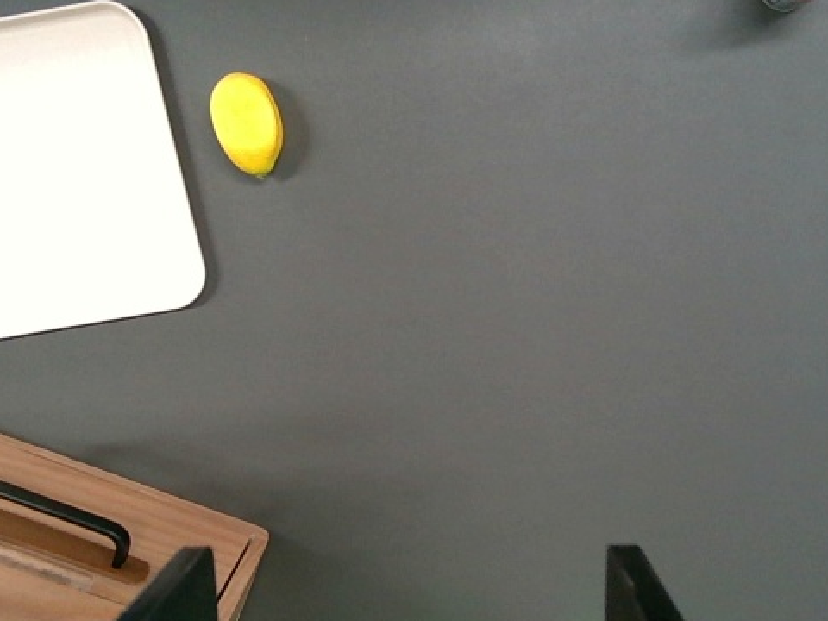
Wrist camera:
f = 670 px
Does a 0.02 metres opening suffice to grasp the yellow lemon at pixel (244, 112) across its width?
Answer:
no
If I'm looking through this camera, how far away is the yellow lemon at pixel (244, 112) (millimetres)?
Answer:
556
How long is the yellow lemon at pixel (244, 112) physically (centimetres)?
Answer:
8.2
